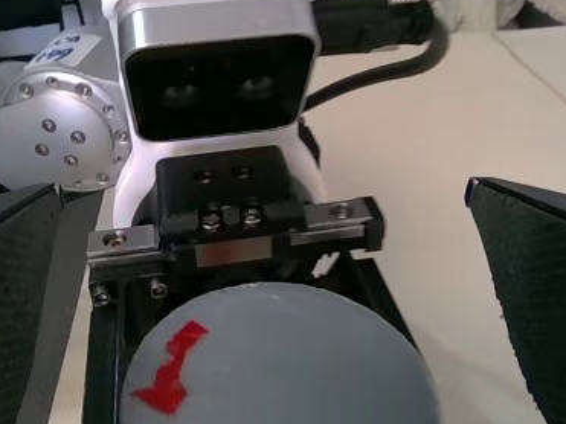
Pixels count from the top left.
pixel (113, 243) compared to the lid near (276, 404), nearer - the lid near (276, 404)
